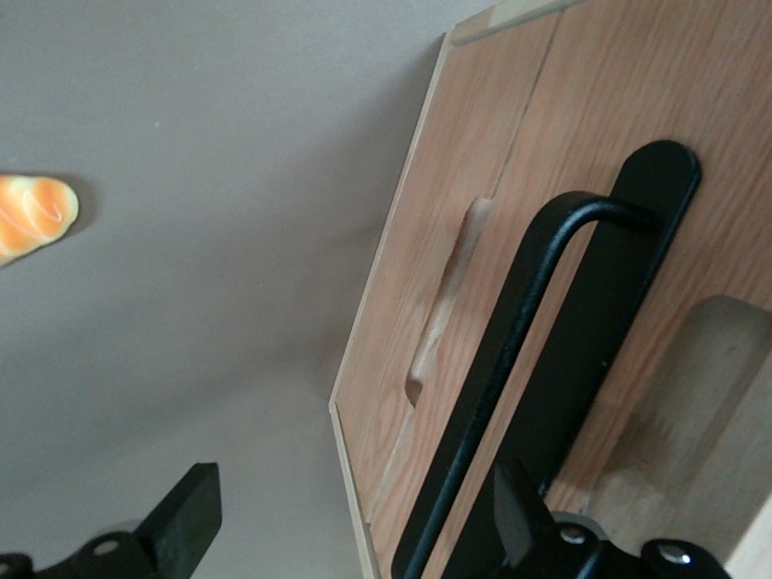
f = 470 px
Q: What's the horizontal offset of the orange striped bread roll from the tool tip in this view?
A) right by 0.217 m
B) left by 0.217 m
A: B)
